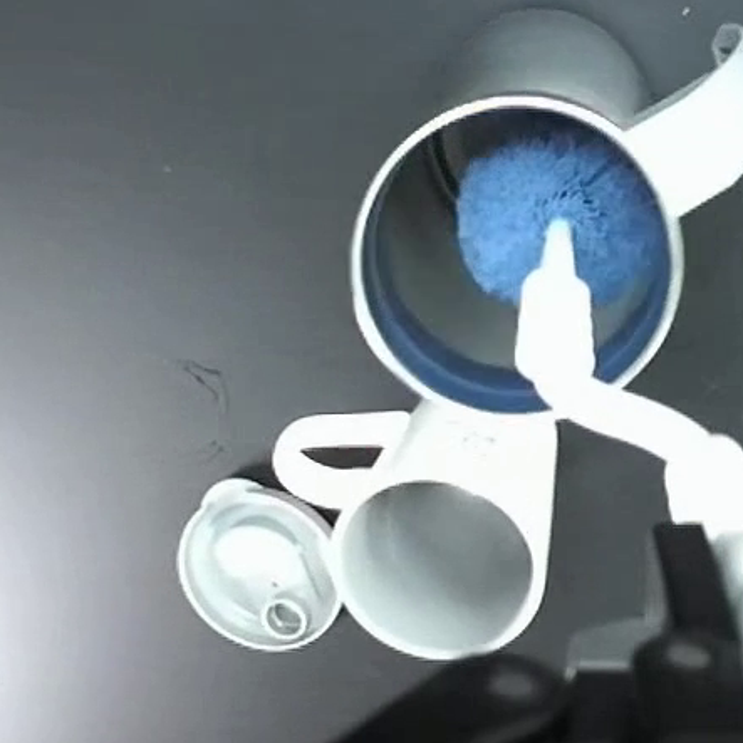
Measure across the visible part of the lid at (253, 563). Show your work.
Real span ≈ 9.0 cm
Edges: (187, 522), (335, 614)
Span in pixels = √((335 − 187)² + (614 − 522)²) = 174 px
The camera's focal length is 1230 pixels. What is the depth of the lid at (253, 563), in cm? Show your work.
Depth = focal length × real span / span in pixels = 1230 × 9.0 / 174 = 63.6 cm
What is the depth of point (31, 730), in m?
0.727
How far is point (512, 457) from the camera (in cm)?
49.1
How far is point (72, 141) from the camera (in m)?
0.562
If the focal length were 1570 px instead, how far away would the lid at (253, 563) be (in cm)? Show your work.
Depth = focal length × real span / span in pixels = 1570 × 9.0 / 174 = 81.2 cm
